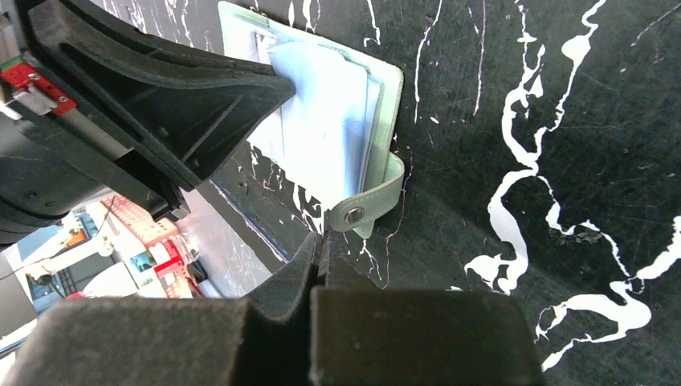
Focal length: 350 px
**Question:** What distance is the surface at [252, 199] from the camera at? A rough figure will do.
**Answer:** About 355 millimetres from the camera.

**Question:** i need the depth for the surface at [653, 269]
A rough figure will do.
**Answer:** Around 110 millimetres.

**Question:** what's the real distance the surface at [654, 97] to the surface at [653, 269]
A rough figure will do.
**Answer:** Around 55 millimetres, point to point.

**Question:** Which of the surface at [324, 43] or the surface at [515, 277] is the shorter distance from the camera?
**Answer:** The surface at [515, 277] is in front.

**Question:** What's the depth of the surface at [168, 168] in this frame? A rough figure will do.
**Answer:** It's about 172 millimetres away.

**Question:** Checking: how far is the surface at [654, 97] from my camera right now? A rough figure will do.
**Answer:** The surface at [654, 97] sits about 94 millimetres away.

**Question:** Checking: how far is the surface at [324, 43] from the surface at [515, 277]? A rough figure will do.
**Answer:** Just about 146 millimetres.

